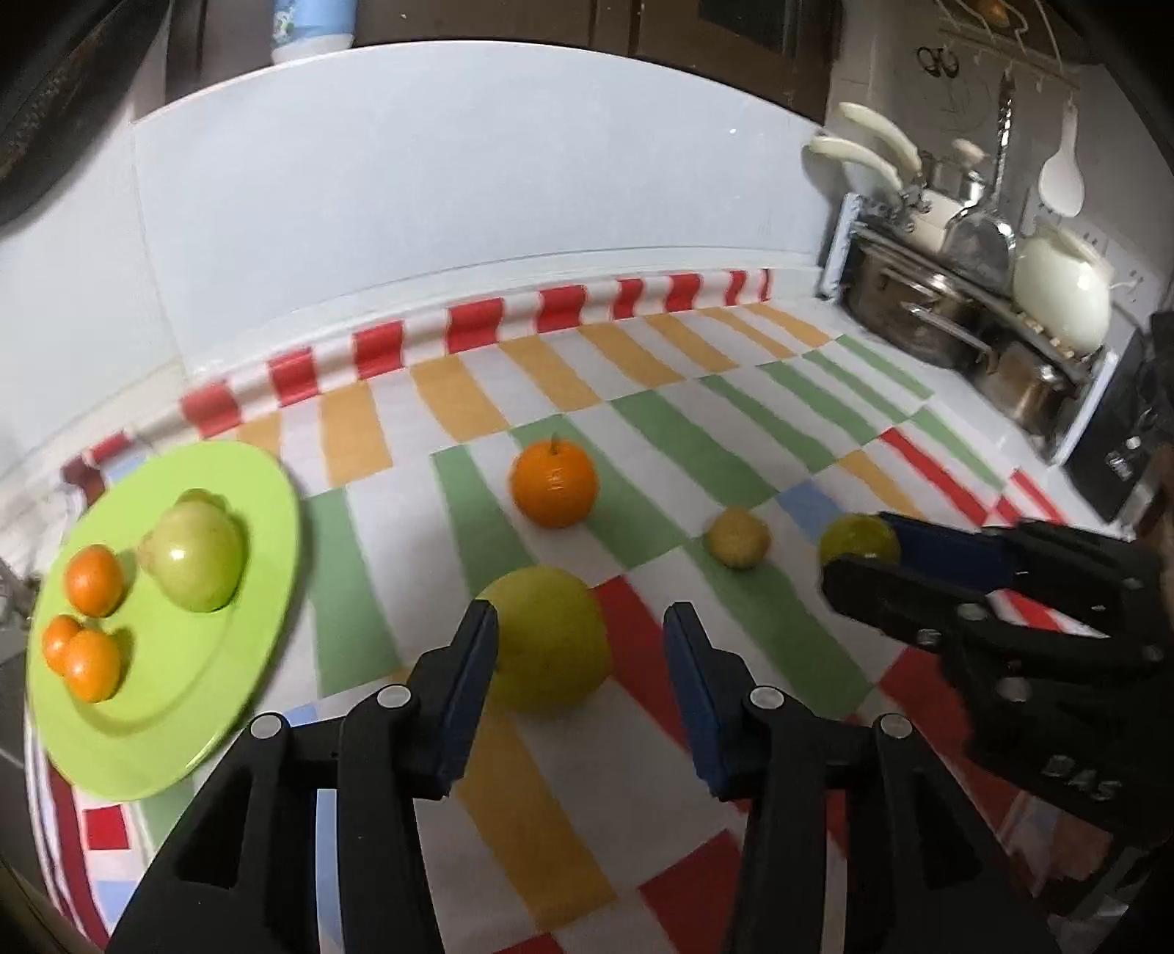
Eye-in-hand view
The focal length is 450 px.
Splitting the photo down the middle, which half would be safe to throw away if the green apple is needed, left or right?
Right
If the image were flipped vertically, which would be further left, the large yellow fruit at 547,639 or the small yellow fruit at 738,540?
The large yellow fruit
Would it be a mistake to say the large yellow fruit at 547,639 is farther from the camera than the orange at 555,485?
Yes
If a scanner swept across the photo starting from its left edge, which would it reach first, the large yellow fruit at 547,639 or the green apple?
The green apple
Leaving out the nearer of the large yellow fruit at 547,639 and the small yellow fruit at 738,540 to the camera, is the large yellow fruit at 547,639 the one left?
No
